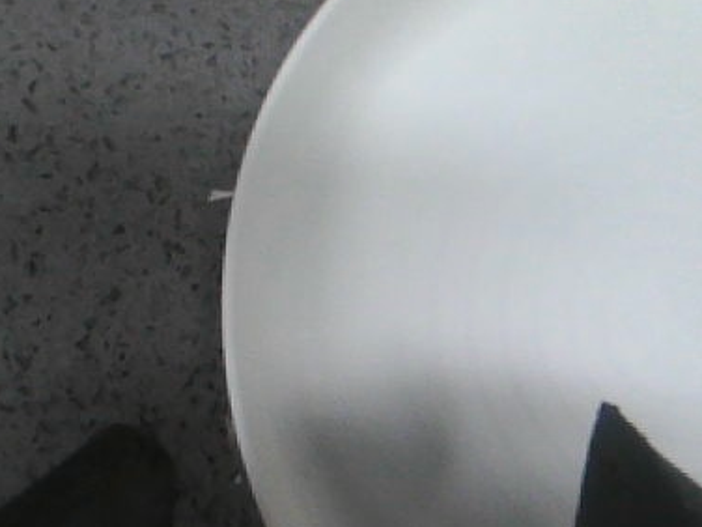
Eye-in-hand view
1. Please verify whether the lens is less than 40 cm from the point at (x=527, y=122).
Yes.
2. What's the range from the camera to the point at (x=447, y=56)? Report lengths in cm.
19.2 cm from the camera.
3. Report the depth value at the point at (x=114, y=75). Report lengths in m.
0.185 m from the camera.
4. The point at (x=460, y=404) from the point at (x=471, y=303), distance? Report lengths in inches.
I'd say 0.8 in.
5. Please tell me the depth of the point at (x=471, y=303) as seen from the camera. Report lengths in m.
Around 0.183 m.
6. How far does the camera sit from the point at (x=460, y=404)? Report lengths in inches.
About 7.0 in from the camera.
